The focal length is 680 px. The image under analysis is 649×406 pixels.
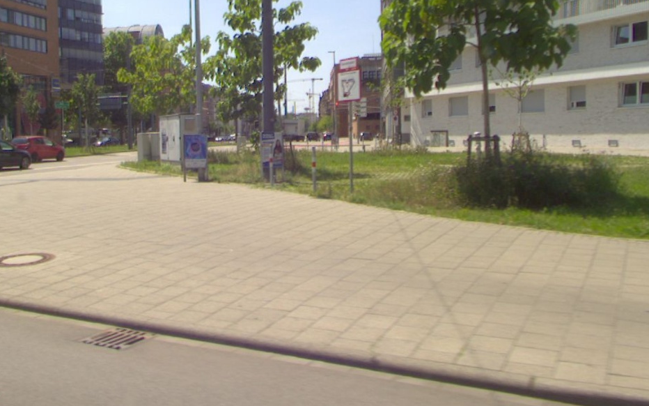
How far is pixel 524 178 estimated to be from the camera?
12.1 meters

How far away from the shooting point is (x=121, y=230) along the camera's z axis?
1003 cm

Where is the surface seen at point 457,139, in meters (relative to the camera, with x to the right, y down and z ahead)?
(9.52, -4.52, 51.85)

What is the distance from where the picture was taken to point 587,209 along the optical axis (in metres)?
12.2

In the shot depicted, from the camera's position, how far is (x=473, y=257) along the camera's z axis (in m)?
8.09

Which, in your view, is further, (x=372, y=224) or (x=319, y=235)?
(x=372, y=224)

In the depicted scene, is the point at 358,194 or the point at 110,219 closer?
the point at 110,219

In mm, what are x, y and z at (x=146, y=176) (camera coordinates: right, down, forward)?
(-5571, -769, 20818)

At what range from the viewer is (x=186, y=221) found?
10.7 m

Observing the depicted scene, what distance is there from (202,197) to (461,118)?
129 feet

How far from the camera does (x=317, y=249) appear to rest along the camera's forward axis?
8.53m

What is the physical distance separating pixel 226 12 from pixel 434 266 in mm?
14869

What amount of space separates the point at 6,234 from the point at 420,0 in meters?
8.32

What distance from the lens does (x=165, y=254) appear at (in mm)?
8185

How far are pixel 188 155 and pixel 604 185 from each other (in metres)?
10.2

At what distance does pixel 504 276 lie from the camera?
708 cm

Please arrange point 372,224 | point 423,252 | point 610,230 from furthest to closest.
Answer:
point 372,224, point 610,230, point 423,252

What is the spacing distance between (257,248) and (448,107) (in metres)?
45.7

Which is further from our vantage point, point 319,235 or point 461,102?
point 461,102

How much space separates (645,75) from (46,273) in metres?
37.0

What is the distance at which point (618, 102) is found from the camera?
3954 centimetres

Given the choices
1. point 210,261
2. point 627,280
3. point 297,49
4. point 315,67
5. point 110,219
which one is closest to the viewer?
point 627,280

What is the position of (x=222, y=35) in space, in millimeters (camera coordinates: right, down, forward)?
(-3118, -4901, 20353)
